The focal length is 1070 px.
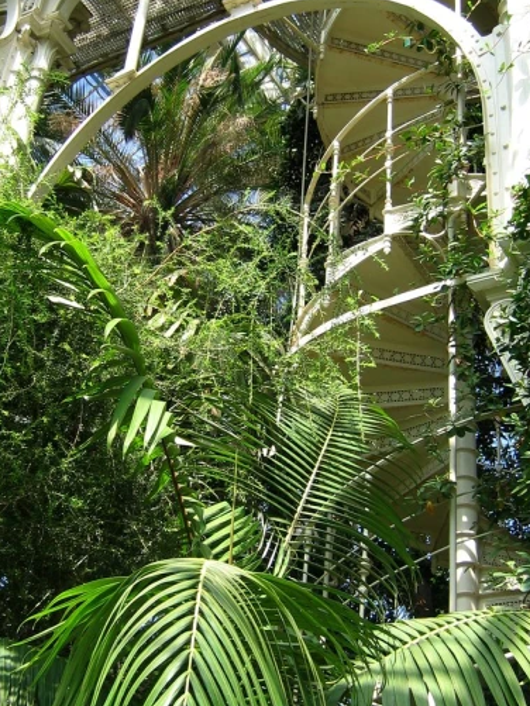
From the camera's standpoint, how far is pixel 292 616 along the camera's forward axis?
2896mm

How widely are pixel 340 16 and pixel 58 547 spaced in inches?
234

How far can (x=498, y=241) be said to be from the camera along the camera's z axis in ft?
16.7

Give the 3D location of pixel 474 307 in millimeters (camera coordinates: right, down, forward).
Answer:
(1109, -239, 5690)

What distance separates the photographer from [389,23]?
28.6ft

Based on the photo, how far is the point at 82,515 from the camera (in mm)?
4167

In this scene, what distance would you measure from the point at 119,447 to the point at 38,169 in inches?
56.3

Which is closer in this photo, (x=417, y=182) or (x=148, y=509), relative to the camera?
(x=148, y=509)

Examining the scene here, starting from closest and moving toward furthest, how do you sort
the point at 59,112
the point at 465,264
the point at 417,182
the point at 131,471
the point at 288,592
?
1. the point at 288,592
2. the point at 131,471
3. the point at 465,264
4. the point at 417,182
5. the point at 59,112

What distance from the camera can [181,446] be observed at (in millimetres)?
4608

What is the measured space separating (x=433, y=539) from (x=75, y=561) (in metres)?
5.81

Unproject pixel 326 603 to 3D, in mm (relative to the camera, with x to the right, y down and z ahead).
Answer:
(176, 721, 3080)

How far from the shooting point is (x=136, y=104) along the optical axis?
39.8 ft

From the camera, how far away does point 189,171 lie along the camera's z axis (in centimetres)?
1219

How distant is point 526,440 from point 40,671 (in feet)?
7.32

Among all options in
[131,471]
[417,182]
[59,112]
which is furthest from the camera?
[59,112]

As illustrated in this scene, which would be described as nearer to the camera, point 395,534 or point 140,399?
point 140,399

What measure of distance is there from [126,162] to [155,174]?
0.41 m

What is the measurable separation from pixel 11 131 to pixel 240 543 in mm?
2023

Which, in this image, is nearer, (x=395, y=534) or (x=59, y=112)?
(x=395, y=534)

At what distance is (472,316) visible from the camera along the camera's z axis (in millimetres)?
5576

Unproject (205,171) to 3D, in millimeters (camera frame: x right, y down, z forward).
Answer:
(-688, -2087, 12245)

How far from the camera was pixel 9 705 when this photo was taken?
12.1 ft
